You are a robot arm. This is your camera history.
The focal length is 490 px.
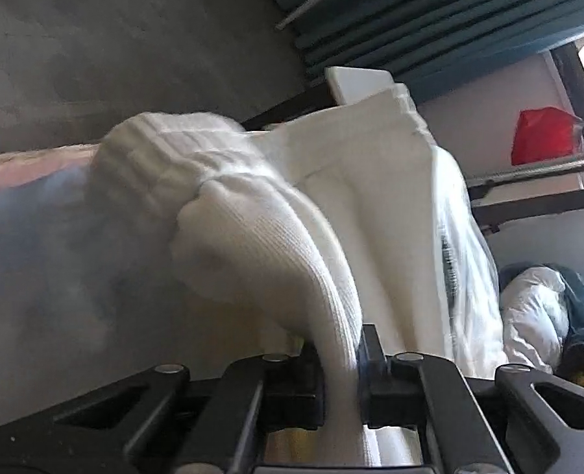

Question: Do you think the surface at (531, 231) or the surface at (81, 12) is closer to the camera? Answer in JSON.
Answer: {"answer": "surface at (81, 12)"}

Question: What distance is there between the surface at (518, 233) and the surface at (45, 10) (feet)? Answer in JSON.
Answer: {"answer_ft": 5}

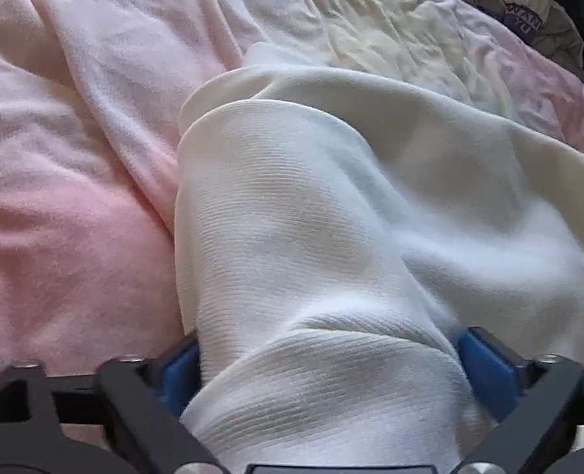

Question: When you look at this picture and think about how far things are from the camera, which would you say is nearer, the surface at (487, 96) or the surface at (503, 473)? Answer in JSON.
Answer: {"answer": "surface at (503, 473)"}

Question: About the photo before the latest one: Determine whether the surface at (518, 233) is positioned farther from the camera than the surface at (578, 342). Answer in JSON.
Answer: {"answer": true}

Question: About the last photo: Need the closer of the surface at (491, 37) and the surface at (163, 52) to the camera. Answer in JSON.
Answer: {"answer": "surface at (163, 52)"}

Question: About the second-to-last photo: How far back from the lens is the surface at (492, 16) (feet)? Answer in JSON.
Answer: {"answer_ft": 5}

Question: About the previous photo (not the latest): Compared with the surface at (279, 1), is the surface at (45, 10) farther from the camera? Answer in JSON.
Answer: {"answer": false}

